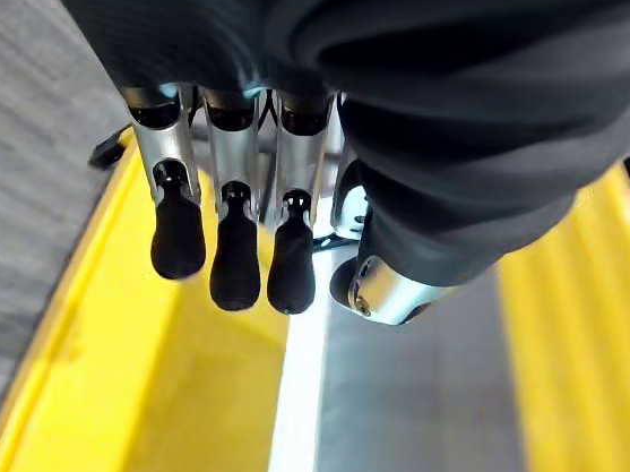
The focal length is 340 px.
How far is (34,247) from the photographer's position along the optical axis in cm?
58.7

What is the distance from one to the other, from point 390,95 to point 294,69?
2.5cm

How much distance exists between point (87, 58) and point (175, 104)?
2.847 feet

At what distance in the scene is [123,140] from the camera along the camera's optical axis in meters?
0.616

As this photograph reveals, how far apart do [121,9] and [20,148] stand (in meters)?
0.744

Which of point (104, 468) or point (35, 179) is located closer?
point (104, 468)

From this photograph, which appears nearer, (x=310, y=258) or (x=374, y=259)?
(x=374, y=259)

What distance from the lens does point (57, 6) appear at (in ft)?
2.393

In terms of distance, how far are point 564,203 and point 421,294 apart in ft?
0.088

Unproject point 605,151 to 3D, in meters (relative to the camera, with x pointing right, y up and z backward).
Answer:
(0.037, 0.011, -0.044)

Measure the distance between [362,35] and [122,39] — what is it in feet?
0.165

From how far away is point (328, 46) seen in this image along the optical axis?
53mm

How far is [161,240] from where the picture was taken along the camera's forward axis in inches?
4.55

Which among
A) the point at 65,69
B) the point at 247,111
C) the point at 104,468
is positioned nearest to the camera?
the point at 247,111

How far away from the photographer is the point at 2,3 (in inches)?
25.16

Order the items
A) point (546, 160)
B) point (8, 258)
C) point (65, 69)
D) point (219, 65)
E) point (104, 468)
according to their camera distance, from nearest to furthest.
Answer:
point (546, 160), point (219, 65), point (104, 468), point (8, 258), point (65, 69)

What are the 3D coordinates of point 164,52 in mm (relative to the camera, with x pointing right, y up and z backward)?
(-31, 38, -72)

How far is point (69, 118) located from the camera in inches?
27.15

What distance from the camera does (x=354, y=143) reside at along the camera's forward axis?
0.059 metres

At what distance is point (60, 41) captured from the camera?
0.715m

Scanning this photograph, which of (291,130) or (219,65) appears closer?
(219,65)

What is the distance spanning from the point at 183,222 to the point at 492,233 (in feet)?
0.322

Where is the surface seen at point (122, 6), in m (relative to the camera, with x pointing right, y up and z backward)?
(-0.034, 0.040, -0.061)
